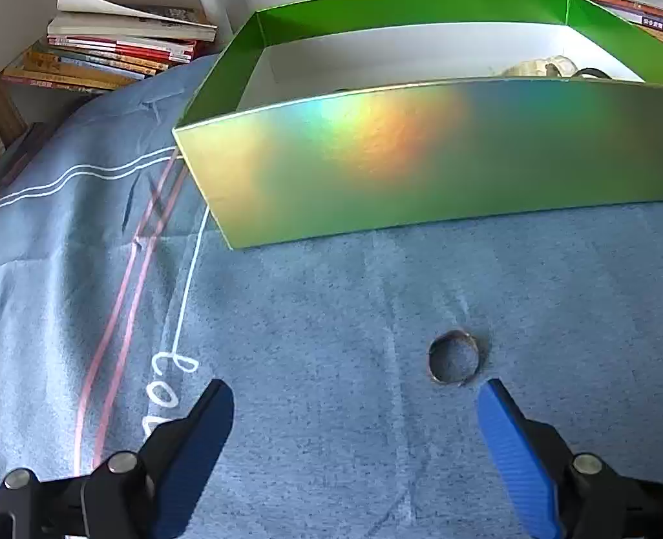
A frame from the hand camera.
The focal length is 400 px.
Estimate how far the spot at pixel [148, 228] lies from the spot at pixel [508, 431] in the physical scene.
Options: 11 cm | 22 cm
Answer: 22 cm
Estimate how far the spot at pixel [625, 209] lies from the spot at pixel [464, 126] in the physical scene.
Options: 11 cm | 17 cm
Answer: 11 cm
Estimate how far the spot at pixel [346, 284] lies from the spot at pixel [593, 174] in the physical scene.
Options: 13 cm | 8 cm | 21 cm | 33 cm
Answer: 13 cm
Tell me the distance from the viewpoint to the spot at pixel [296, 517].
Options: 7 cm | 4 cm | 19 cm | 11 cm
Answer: 11 cm
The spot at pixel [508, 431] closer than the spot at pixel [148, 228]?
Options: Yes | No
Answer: Yes
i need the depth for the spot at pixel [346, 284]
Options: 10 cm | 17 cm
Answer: 17 cm
